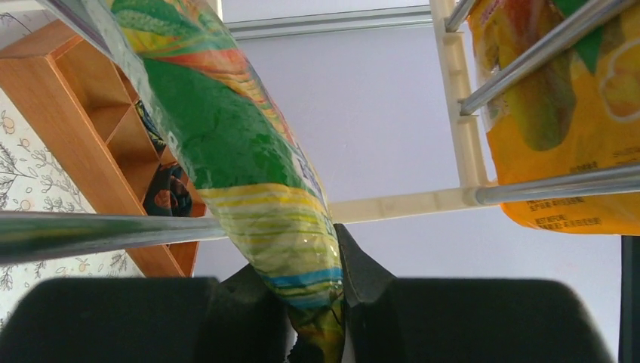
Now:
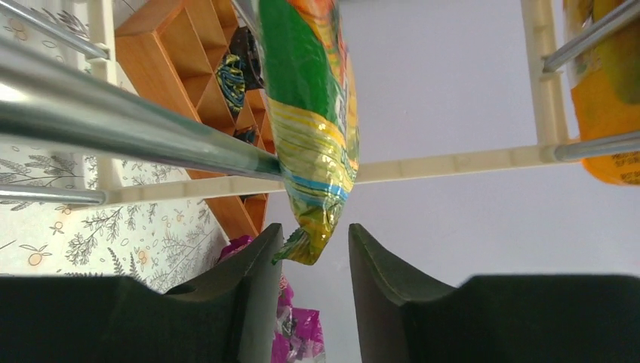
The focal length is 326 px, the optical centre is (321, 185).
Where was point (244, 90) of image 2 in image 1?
hidden
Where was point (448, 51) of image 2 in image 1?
[384, 88]
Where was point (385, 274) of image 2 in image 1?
on the gripper
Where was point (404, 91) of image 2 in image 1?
[344, 125]
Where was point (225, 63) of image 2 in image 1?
hidden
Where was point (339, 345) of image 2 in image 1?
out of view
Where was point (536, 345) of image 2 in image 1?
on the gripper
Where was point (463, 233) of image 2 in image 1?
[405, 265]
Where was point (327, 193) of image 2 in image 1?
moved
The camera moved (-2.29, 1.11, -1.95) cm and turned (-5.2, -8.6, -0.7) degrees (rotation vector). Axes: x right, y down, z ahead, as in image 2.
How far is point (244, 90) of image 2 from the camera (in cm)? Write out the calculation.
Same point in image 1: hidden, so can't triangulate
Depth: about 50.4 cm
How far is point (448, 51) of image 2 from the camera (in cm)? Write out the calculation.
Same point in image 1: (384, 88)
Lens distortion: small
Corrected for the turn = (384, 88) rotated by (5.2, 8.6, 0.7) degrees = (441, 51)
Disparity in x = 441 - 448 = -7 px, too small to triangulate
Depth: about 66.0 cm
